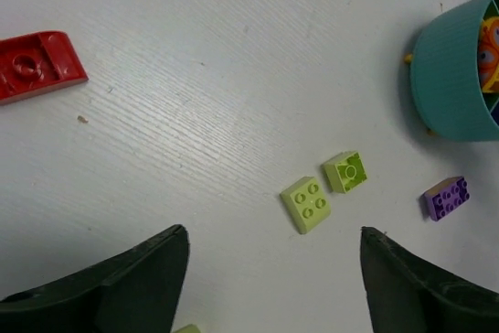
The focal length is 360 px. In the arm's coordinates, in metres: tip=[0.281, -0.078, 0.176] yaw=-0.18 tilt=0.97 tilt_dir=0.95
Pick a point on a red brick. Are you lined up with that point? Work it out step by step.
Red brick: pixel (37, 62)
Going straight down, the gripper lands at: (173, 208)
Offset right in the image ≈ -0.089 m
Offset up in the image ≈ 0.098 m
Image right, in the arm's axes = (cos(yaw), sin(yaw)) = (cos(-0.18), sin(-0.18)) = (0.984, -0.179)
Image up, in the arm's axes = (-sin(yaw), cos(yaw)) = (0.179, 0.984)
Move = offset right × image right + offset up × image up = -0.089 × (0.984, -0.179) + 0.098 × (0.179, 0.984) = (-0.070, 0.112) m
Goal = tip + move = (0.281, -0.078) + (-0.070, 0.112) = (0.211, 0.034) m
Distance to move = √((-0.070)² + 0.112²) = 0.132 m
Lined up (within 0.02 m)? 0.132 ≥ 0.02, so no
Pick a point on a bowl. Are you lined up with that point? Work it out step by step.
Bowl: pixel (457, 71)
Going straight down, the gripper lands at: (173, 208)
Offset right in the image ≈ 0.237 m
Offset up in the image ≈ 0.122 m
Image right, in the arm's axes = (cos(yaw), sin(yaw)) = (cos(-0.18), sin(-0.18)) = (0.984, -0.179)
Image up, in the arm's axes = (-sin(yaw), cos(yaw)) = (0.179, 0.984)
Move = offset right × image right + offset up × image up = 0.237 × (0.984, -0.179) + 0.122 × (0.179, 0.984) = (0.255, 0.078) m
Goal = tip + move = (0.281, -0.078) + (0.255, 0.078) = (0.536, 0.000) m
Distance to move = √(0.255² + 0.078²) = 0.267 m
Lined up (within 0.02 m)? 0.267 ≥ 0.02, so no
